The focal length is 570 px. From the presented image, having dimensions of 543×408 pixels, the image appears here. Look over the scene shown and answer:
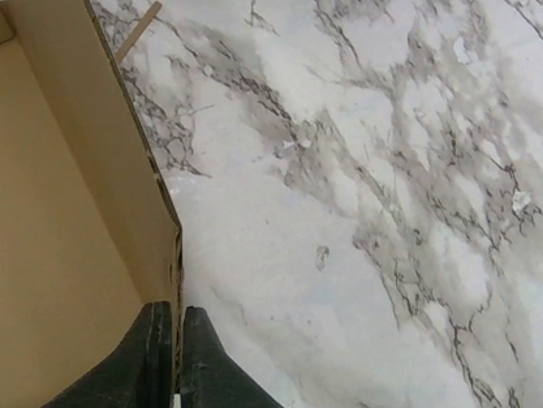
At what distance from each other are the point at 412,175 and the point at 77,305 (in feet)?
0.59

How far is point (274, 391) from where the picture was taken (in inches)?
10.28

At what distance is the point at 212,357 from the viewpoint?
0.10m

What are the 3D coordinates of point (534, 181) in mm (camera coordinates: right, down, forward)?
(131, -10, 303)

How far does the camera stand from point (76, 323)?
0.854ft

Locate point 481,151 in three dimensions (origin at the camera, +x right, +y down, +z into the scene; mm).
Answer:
(106, -26, 306)

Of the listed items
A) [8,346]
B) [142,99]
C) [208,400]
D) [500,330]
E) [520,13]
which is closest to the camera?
[208,400]

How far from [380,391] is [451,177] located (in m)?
0.11

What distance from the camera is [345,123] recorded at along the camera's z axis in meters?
0.31

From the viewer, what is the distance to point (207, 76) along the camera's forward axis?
30.9 cm

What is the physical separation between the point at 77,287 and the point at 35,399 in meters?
0.06

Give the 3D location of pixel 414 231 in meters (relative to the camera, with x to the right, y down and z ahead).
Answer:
(0.070, 0.014, 0.290)

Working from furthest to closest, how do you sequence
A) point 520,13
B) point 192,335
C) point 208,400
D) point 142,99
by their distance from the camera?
1. point 520,13
2. point 142,99
3. point 192,335
4. point 208,400

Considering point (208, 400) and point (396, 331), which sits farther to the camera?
point (396, 331)

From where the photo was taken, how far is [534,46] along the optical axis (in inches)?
12.88

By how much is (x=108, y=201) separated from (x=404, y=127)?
0.16 meters

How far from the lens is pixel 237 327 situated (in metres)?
0.27

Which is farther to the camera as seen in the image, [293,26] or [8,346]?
[293,26]

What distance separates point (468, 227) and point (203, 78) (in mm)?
156

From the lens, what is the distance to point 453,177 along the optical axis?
0.986 ft

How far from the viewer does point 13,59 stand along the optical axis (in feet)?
0.97

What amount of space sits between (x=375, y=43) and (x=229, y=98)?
85 mm

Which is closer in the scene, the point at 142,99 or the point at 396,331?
the point at 396,331
